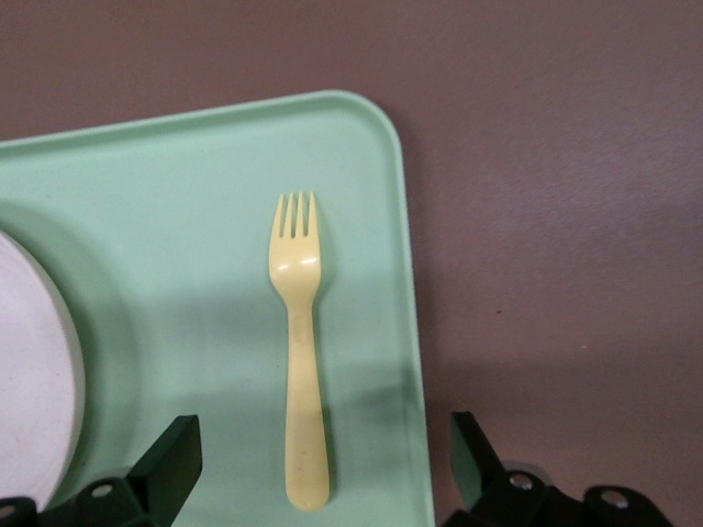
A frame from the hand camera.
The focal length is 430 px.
Along the gripper's own up/down axis, how far is the tray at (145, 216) from the gripper's pointing line? A rough figure will do.
Answer: up: 8 centimeters
hmm, the fork... left of my hand or right?
Answer: left
In order to align with the plate at (42, 394), should the arm translate left or right?
Answer: left
